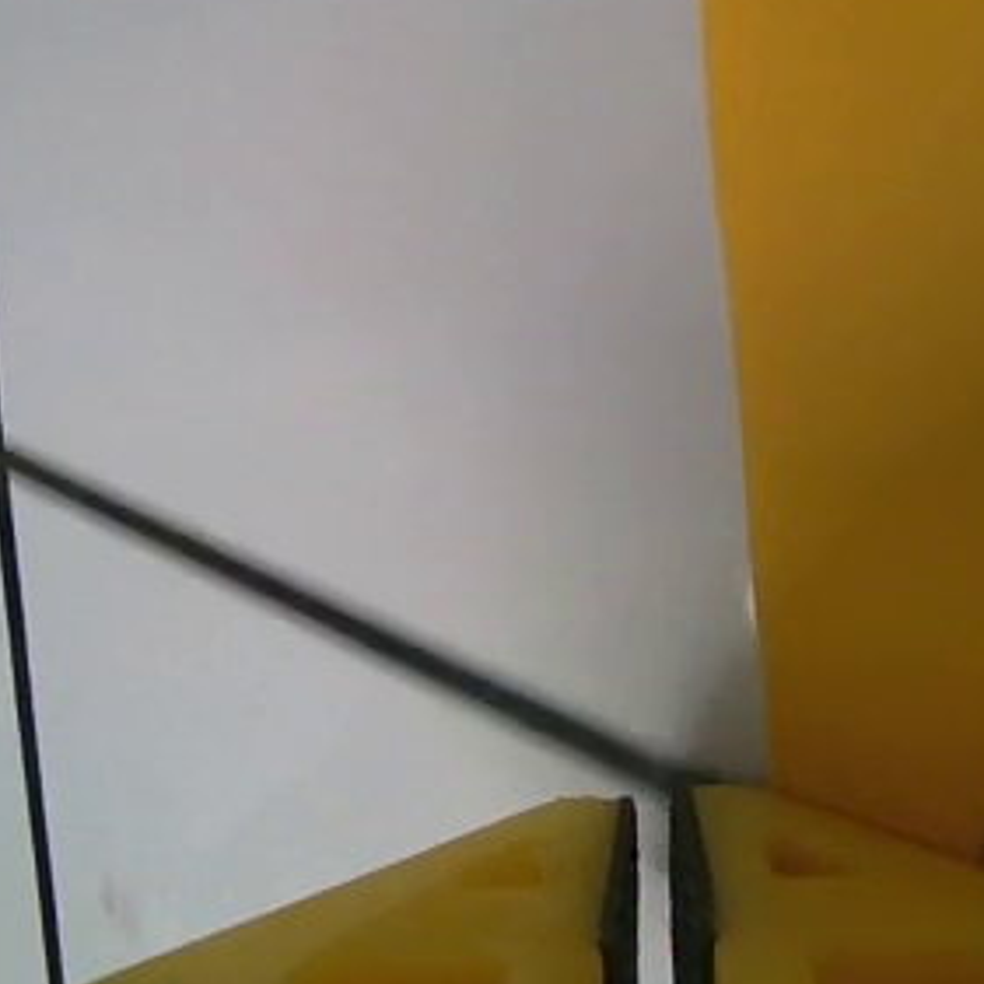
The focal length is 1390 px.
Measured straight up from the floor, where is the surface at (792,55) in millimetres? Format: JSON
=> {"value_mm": 0}
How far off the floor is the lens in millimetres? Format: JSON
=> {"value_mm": 68}
